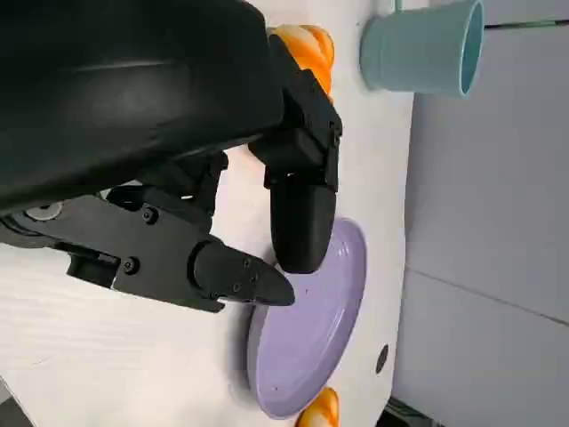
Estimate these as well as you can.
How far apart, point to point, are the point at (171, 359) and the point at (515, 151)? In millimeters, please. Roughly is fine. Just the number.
451
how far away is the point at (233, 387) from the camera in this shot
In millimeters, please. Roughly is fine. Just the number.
285
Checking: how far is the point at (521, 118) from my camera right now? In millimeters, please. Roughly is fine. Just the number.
420
